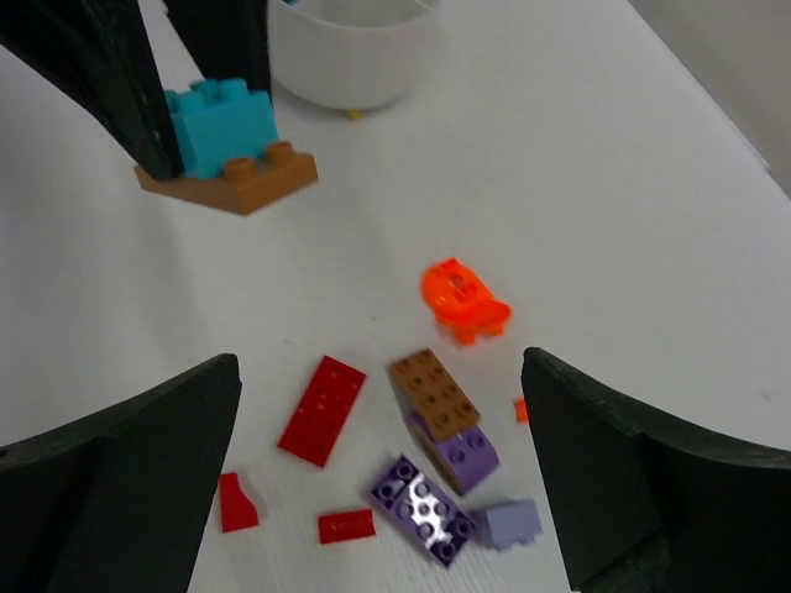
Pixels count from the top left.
Q: Which direction, right or left as seen by the camera, moves the teal brick seen at (224,122) horizontally farther from the purple brick seen at (413,500)?
A: right
B: left
A: B
Q: With x growing to the right, is centre_x minus the teal brick seen at (224,122)'s x less than zero?
A: yes
B: no
A: B
Q: If the camera moved only as far as the teal brick seen at (224,122) is away, would it still fall short of the purple brick seen at (413,500)?
A: no
B: yes
A: B
